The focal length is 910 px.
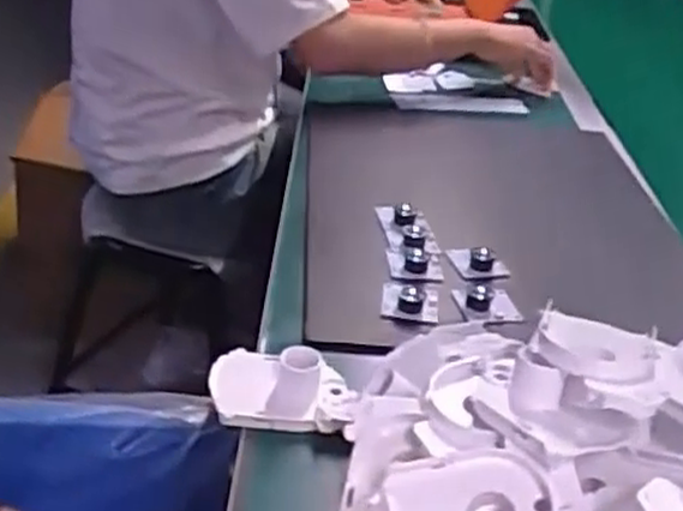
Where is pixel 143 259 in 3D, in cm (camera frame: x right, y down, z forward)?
(-28.3, 0.5, 131.4)

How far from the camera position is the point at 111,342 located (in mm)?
1576

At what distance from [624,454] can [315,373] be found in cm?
21.3

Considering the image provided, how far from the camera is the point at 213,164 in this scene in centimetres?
119.4

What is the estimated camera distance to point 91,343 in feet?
5.29

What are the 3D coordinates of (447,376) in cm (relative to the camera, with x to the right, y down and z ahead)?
(6.1, 7.0, 52.6)

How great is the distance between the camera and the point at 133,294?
4.970ft

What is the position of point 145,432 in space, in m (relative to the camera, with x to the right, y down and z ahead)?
(-0.164, 0.149, 0.779)

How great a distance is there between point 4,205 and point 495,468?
1.47 m

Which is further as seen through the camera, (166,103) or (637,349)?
(166,103)

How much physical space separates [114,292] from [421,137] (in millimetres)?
705

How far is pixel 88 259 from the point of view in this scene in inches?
61.59

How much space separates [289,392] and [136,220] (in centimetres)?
70.9

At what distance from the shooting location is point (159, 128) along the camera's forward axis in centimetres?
116.0

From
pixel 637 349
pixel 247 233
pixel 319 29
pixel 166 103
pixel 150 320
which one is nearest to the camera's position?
pixel 637 349

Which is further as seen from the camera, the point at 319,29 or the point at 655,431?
the point at 319,29

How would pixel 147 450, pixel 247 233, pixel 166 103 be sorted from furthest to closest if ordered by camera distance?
pixel 247 233 > pixel 166 103 > pixel 147 450

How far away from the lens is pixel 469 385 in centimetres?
51.1

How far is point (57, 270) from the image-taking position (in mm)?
1613

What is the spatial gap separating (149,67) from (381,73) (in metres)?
0.28

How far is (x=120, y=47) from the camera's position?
42.39 inches

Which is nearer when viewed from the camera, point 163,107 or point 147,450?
point 147,450

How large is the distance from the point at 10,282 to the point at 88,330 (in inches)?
7.82
